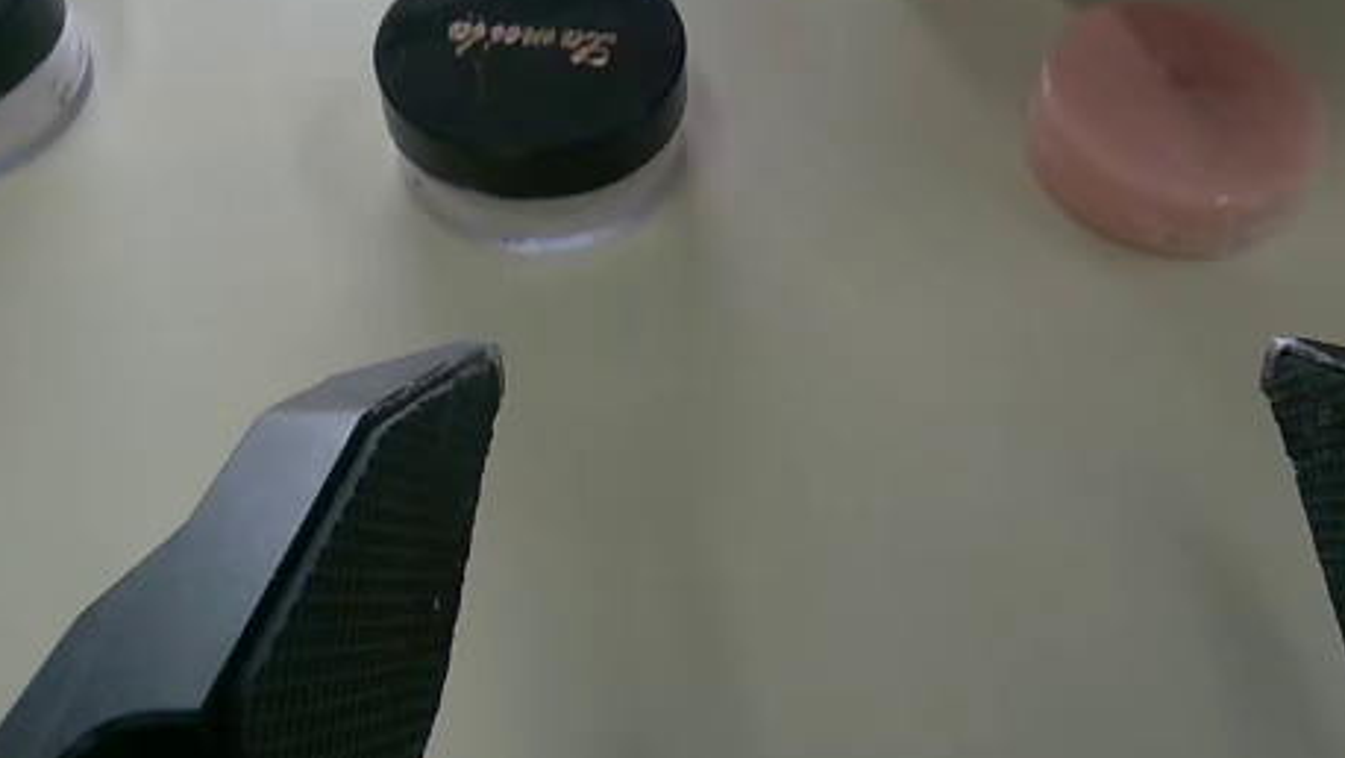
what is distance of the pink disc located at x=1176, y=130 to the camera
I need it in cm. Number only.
20.9

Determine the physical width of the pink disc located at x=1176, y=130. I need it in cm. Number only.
5.0

